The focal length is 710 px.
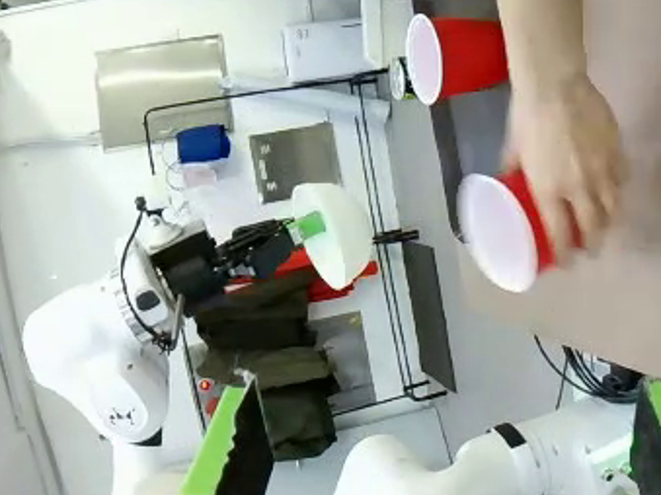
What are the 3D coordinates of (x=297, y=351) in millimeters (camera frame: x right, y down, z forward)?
(-209, 635, 4292)

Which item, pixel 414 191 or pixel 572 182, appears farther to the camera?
pixel 414 191

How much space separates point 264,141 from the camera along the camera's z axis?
4.195 meters

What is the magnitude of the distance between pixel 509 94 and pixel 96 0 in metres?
3.789

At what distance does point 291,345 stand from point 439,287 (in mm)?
1019

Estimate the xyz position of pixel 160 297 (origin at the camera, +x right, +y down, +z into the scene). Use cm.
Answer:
(-16.3, 4.8, 66.5)

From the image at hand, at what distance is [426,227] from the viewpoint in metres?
4.316

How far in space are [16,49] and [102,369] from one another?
3890mm

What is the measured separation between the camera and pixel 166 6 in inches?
157.70

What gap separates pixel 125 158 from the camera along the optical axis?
4.087 m

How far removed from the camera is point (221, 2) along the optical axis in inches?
159.12

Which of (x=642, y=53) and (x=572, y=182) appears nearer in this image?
(x=572, y=182)

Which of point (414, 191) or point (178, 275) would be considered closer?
point (178, 275)

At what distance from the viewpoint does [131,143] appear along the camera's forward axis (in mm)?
4066

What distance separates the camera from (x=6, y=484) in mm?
3516

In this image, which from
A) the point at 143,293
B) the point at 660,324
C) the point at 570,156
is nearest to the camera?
the point at 570,156

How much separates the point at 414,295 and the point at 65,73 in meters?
2.658

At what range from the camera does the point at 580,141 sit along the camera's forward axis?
47.2 cm

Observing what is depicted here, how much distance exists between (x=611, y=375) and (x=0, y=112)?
4014 millimetres

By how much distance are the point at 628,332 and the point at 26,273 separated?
4.073m

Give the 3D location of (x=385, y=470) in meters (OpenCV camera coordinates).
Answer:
(0.066, 0.293, 0.896)

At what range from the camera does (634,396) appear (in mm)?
871

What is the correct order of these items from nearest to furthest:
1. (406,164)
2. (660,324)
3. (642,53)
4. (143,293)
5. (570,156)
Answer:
(570,156), (642,53), (660,324), (143,293), (406,164)
